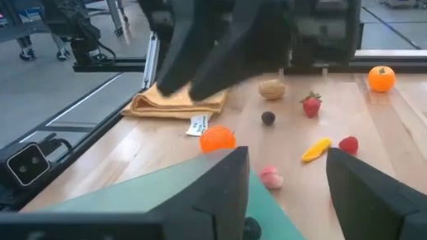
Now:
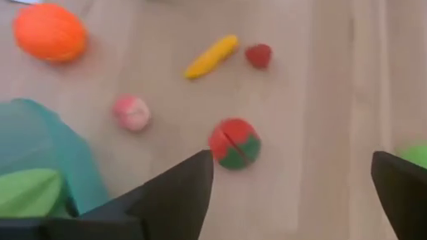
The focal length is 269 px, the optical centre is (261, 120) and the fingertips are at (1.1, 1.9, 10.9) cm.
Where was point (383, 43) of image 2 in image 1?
out of view
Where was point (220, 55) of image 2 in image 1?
[322, 147]
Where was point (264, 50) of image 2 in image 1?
[354, 140]
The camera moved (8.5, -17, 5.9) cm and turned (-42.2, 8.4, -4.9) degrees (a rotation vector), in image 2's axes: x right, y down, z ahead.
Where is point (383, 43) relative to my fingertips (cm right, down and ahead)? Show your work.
Same point in image 1: out of view, so can't triangulate
Estimated depth: about 31.0 cm
Right of the camera = (x - centre x) * depth / focal length = (383 - 261) * 31.0 / 269 = 14.1 cm
Down from the camera = (y - centre y) * depth / focal length = (43 - 120) * 31.0 / 269 = -8.9 cm
From the fingertips = (right, down, depth) - fingertips = (14.1, -8.9, 31.0) - (1.1, 1.9, 10.9) = (13.0, -10.8, 20.1) cm
If I closed now, would that point be between the fingertips? no
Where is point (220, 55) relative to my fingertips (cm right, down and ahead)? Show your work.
Same point in image 1: (322, 147)
Lens distortion: small
With the camera's turn undone = (322, 147) rotated by (42.2, -8.4, 4.9) degrees = (296, -72)
Shift in y = -72 - 55 = -127 px
Pixels from centre = -72 - 120 = -192 px
Depth = (focal length * move down - pixels from centre * move ahead) / shift = (269 * (-17) - (-192) * 5.9) / (-127) = (-4573 - (-1132.8)) / (-127) = -3440.2 / (-127) = 27.1 cm
Right of the camera = (x - centre x) * depth / focal length = (220 - 261) * 27.1 / 269 = -4.1 cm
Down from the camera = (y - centre y) * depth / focal length = (55 - 120) * 27.1 / 269 = -6.5 cm
From the fingertips = (right, down, depth) - fingertips = (-4.1, -6.5, 27.1) - (1.1, 1.9, 10.9) = (-5.2, -8.4, 16.2) cm
If I closed now, would that point be between the fingertips? no
